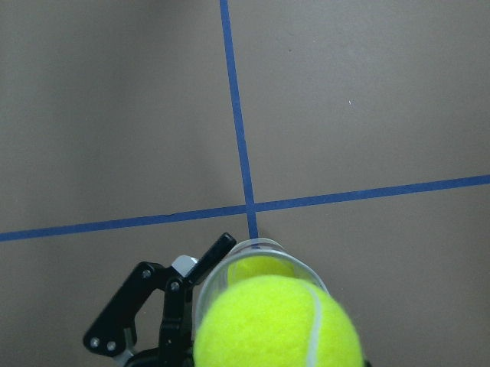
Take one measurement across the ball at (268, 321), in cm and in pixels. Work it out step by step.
Physical size ≈ 6.4 cm
Endpoints: (202, 321), (350, 321)
Apparent size = 350 − 202 = 148 px
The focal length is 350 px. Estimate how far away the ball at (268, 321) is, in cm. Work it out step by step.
Distance from the camera = focal length × physical size / apparent size = 350 × 6.4 / 148 = 15.1 cm
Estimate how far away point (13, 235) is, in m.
0.419
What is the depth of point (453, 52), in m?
0.417
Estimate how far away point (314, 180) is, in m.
0.406
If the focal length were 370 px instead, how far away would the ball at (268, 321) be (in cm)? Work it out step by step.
Distance from the camera = focal length × physical size / apparent size = 370 × 6.4 / 148 = 16.0 cm
